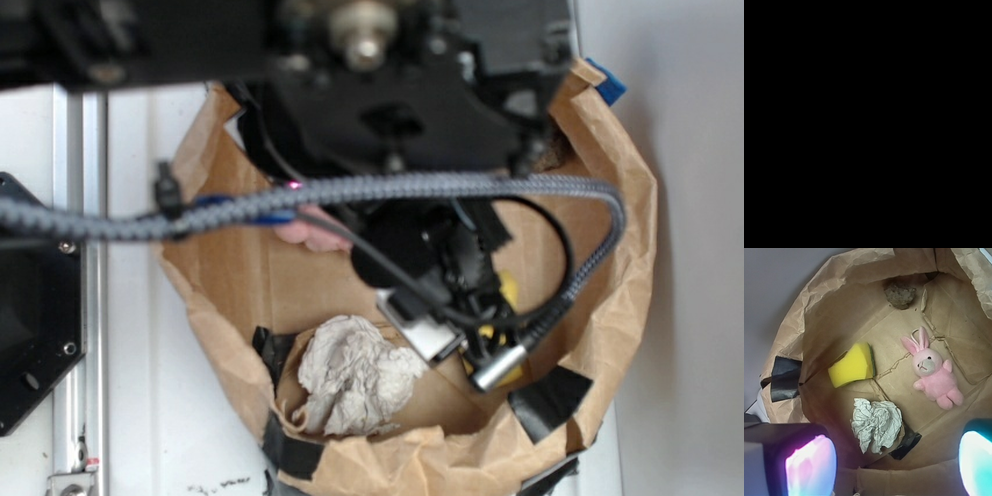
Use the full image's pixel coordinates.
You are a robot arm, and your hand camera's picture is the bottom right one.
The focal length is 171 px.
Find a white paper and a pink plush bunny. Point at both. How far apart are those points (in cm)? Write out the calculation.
White paper: at (875, 424), depth ~ 20.3 cm
Pink plush bunny: at (933, 374), depth ~ 20.4 cm
Offset across the image ~ 9.1 cm
Depth offset = 20.4 - 20.3 = 0.1 cm
Straight-line distance = sqrt(offset across the image**2 + depth offset**2) = sqrt(9.1**2 + 0.1**2) = 9.1 cm
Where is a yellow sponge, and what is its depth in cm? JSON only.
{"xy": [852, 364], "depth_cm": 20.8}
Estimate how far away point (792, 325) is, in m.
0.155
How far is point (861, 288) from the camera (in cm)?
21.1
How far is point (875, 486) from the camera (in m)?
0.166
